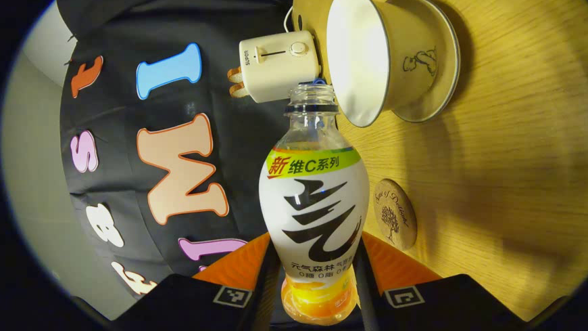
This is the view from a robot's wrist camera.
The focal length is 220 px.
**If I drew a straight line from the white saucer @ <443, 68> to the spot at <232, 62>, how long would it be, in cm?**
about 69.5 centimetres

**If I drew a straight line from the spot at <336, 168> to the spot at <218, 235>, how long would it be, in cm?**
about 70.3 centimetres

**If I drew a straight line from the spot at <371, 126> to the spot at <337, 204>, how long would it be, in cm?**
about 16.7 centimetres

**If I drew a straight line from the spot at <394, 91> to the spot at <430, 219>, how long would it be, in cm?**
about 12.9 centimetres

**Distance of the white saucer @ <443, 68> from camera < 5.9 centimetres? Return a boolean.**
false

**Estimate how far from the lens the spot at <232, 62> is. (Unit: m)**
about 0.620 metres

